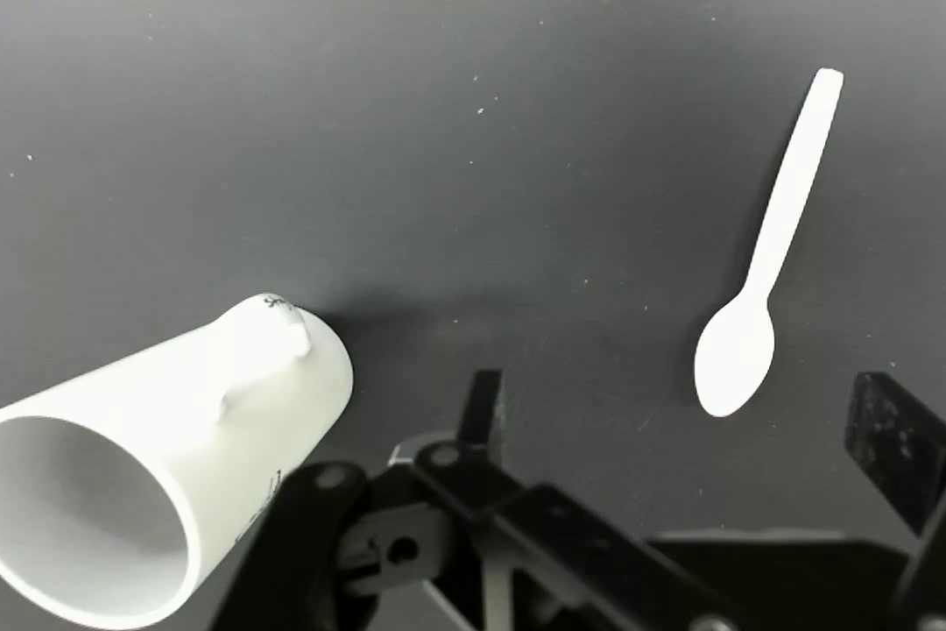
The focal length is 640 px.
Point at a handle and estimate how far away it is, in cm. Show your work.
Position in the image: (815, 116)
Opposite edges: (755, 296), (831, 69)
Size in the image = √((831 - 755)² + (296 - 69)²) = 239 px
Physical size ≈ 9.2 cm
Distance from the camera = focal length × physical size / size in the image = 640 × 9.2 / 239 = 24.6 cm
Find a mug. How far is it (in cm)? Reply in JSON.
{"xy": [150, 450], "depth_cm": 19.6}
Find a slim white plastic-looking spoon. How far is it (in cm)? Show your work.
Position in the image: (734, 356)
Opposite edges: (710, 413), (842, 82)
Size in the image = √((842 - 710)² + (413 - 82)²) = 356 px
Physical size ≈ 14.3 cm
Distance from the camera = focal length × physical size / size in the image = 640 × 14.3 / 356 = 25.7 cm
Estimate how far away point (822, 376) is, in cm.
28.5
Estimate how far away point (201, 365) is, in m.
0.21
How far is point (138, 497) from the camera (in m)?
0.26
